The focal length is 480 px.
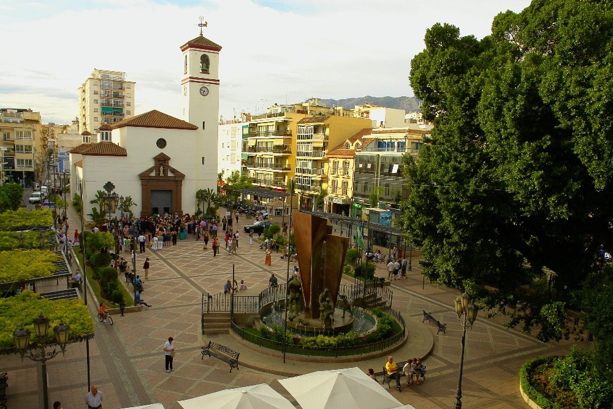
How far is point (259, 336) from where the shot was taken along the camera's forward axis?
55.8 ft

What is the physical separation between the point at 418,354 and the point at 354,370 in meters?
5.68

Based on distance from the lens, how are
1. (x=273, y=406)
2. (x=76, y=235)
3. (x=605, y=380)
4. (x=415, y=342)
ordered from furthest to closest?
(x=76, y=235) > (x=415, y=342) > (x=605, y=380) > (x=273, y=406)

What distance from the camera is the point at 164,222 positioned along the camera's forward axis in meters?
37.7

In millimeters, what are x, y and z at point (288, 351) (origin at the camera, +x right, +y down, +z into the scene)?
(-612, 4979, 16219)

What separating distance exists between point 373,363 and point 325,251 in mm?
4213

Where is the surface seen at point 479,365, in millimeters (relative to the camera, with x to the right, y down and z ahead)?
(5900, 5472, 16328)

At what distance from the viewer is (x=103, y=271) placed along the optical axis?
2155 centimetres

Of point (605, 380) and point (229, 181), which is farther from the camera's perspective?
point (229, 181)

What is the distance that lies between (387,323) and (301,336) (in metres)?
3.43

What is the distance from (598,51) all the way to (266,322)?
46.2 ft

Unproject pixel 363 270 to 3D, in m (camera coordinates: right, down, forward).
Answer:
(3.09, 3.58, 26.12)

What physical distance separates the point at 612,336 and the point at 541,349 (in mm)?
6682

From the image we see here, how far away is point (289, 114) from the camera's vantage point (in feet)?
200

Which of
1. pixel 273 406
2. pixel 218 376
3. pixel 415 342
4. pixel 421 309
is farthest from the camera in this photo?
pixel 421 309

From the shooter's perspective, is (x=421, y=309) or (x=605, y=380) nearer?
(x=605, y=380)

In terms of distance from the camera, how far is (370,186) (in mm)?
46031

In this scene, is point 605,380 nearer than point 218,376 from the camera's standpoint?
Yes

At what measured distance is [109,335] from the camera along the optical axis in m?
17.5

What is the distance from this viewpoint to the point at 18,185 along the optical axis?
44312mm

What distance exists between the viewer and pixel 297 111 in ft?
219

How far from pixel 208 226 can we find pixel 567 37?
103ft

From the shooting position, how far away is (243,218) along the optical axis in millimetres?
48312
